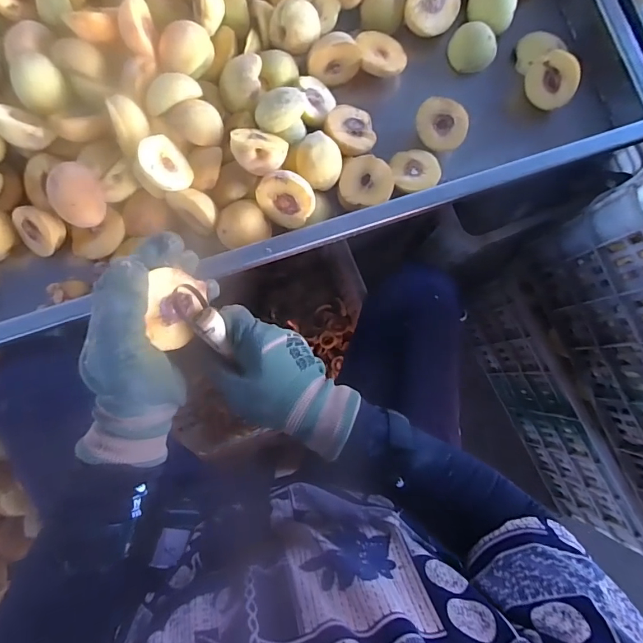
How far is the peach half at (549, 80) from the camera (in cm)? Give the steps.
Edge pixels: (552, 50), (552, 110)
Actual span ~ 7.6 cm
Span in the image = 110 - 50 = 60 px
Focal length ~ 430 px
Depth = focal length * actual span / span in the image = 430 * 7.6 / 60 = 54.5 cm
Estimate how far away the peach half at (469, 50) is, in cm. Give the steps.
Edge pixels: (472, 21), (472, 73)
Actual span ~ 6.7 cm
Span in the image = 73 - 21 = 52 px
Depth = focal length * actual span / span in the image = 430 * 6.7 / 52 = 55.4 cm
